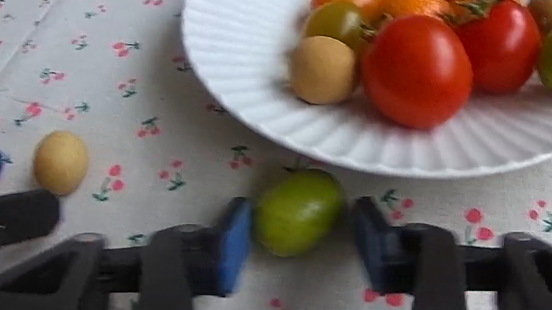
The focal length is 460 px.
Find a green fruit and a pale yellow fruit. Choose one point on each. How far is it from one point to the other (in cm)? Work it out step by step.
Green fruit: pixel (297, 212), depth: about 15.1 cm
Pale yellow fruit: pixel (62, 154), depth: about 17.4 cm
Gap in the image plane: about 9.9 cm
Depth gap = 17.4 - 15.1 = 2.3 cm
Distance = sqrt(gap in the image plane^2 + depth gap^2) = sqrt(9.9^2 + 2.3^2) = 10.2 cm
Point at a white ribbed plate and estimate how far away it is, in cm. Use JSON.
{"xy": [248, 0], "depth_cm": 22.3}
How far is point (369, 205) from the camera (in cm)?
13.6
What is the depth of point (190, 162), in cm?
18.9
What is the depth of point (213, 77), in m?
0.171
